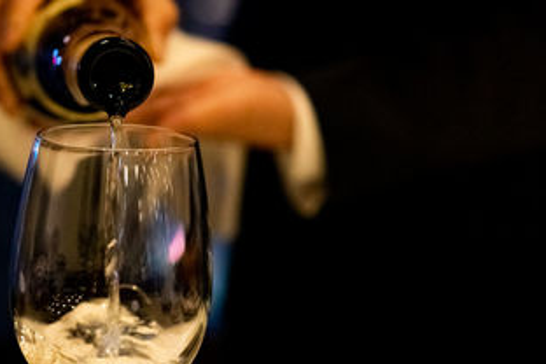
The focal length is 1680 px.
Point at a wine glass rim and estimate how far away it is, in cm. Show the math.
Pixel: (167, 137)
Edges: (37, 135), (196, 142)
Size in the image = sqrt((196 - 37)^2 + (142 - 135)^2) = 159 px
Actual size: about 6.6 cm
Distance = focal length * actual size / size in the image = 1680 * 6.6 / 159 = 69.7 cm
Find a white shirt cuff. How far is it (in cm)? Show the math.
Pixel: (303, 154)
Edges: (294, 79), (307, 216)
Size in the image = sqrt((307 - 294)^2 + (216 - 79)^2) = 138 px
Actual size: about 8.3 cm
Distance = focal length * actual size / size in the image = 1680 * 8.3 / 138 = 101.0 cm
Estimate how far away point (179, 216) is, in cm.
67.9
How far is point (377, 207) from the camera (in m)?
1.152
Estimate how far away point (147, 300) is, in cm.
67.8
